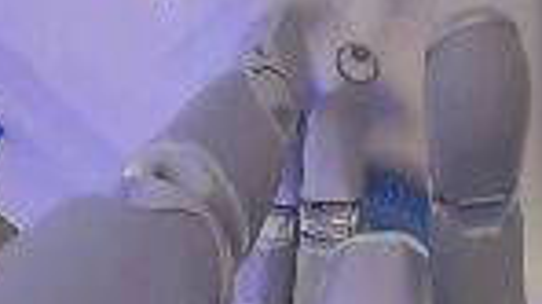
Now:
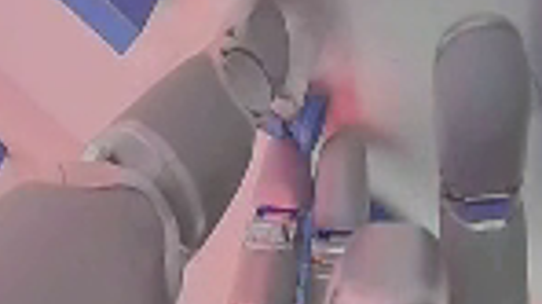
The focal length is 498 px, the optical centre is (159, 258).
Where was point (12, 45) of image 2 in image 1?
[16, 4]
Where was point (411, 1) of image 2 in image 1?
out of view
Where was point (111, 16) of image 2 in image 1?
out of view
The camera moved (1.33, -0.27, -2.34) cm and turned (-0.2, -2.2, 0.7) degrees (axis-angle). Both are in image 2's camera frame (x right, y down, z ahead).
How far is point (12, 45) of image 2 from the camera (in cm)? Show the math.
Same point in image 1: (16, 4)
Lens distortion: too large to triangulate
Depth by eye ≈ 17.8 cm
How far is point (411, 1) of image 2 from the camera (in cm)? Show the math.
Same point in image 1: out of view, so can't triangulate
Depth by eye ≈ 9.0 cm
